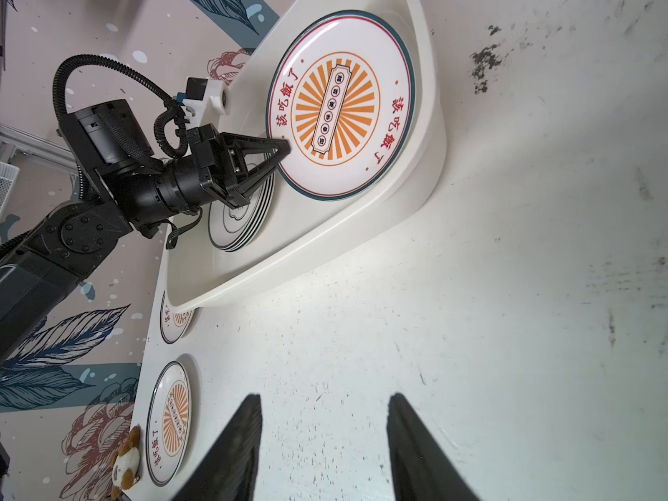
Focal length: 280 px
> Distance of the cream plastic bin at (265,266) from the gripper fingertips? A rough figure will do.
approx. 188 mm
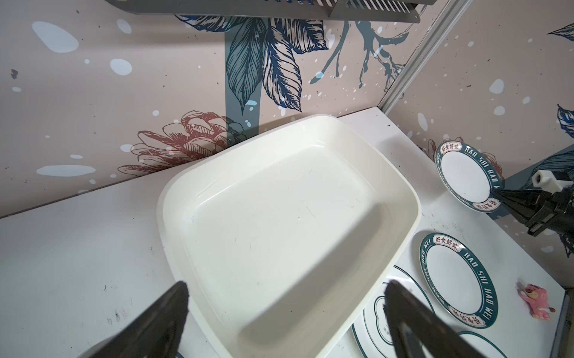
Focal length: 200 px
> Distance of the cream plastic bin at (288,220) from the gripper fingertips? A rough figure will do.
approx. 334 mm
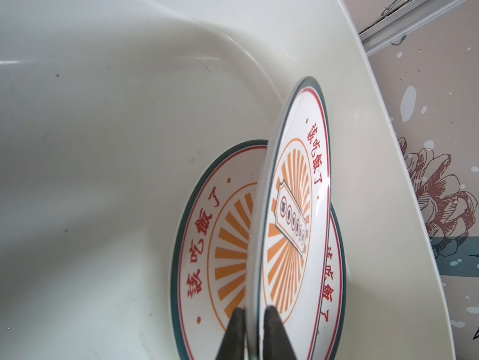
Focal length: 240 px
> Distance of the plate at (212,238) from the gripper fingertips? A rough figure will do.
approx. 67 mm
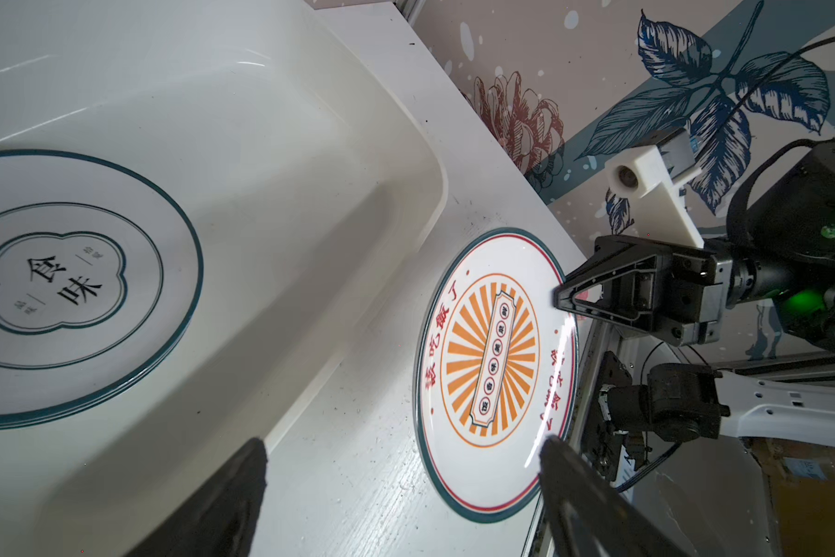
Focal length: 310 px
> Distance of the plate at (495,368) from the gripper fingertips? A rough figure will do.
approx. 138 mm
